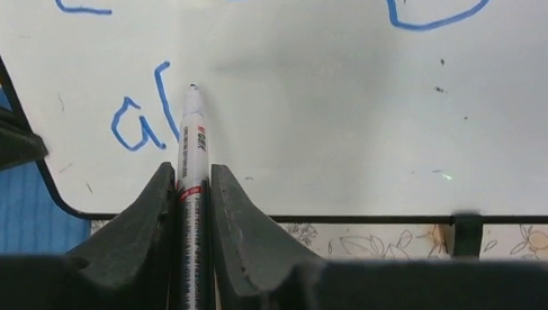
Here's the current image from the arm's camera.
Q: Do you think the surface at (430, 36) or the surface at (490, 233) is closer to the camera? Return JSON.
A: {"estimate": "surface at (430, 36)"}
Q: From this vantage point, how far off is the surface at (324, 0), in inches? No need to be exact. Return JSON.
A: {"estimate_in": 8}
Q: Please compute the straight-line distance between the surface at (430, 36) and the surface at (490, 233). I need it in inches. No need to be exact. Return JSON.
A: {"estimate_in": 6}
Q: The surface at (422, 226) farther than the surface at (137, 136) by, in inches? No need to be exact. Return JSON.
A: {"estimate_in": 2}
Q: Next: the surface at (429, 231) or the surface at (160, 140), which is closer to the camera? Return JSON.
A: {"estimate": "surface at (160, 140)"}
